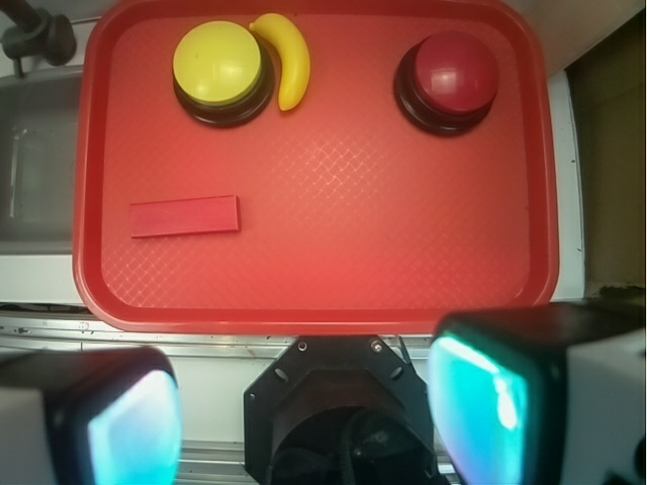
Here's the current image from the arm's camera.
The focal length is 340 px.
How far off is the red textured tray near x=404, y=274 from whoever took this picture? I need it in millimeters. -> 283 millimetres.
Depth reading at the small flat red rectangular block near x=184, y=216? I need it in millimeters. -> 276 millimetres.
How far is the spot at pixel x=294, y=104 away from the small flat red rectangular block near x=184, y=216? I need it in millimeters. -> 132 millimetres.
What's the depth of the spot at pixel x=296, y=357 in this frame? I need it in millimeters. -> 272 millimetres.
